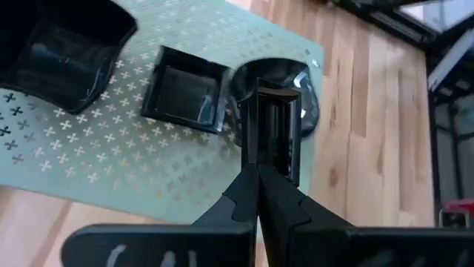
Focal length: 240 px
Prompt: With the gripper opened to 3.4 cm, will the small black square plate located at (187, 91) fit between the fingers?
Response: no

